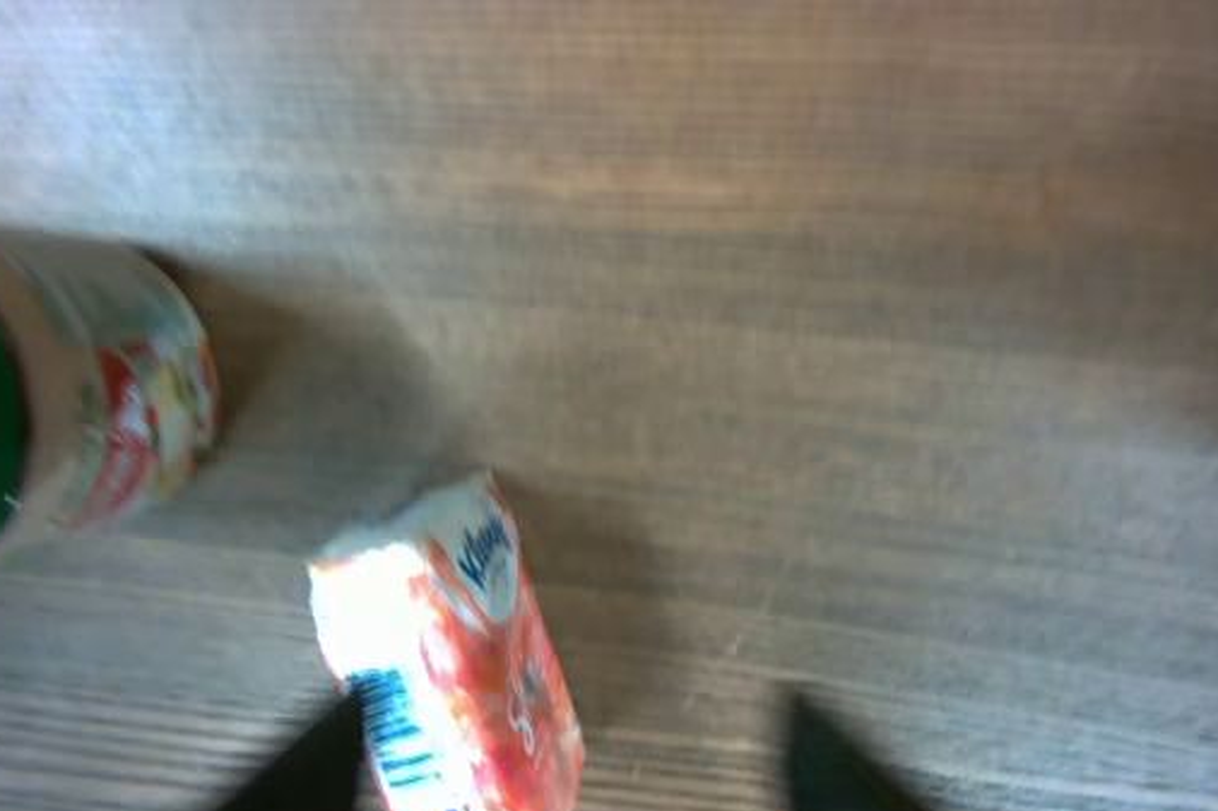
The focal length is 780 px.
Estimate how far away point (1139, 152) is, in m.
0.155
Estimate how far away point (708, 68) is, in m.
0.163
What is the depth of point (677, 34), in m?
0.162
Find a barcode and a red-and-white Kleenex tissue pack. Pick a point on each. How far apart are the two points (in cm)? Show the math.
Barcode: at (403, 747), depth ≈ 13.0 cm
Red-and-white Kleenex tissue pack: at (429, 626), depth ≈ 12.7 cm
Difference in the image plane ≈ 2.1 cm
Depth difference = 13.0 - 12.7 = 0.3 cm
Total distance = sqrt(difference in the image plane^2 + depth difference^2) = sqrt(2.1^2 + 0.3^2) = 2.1 cm
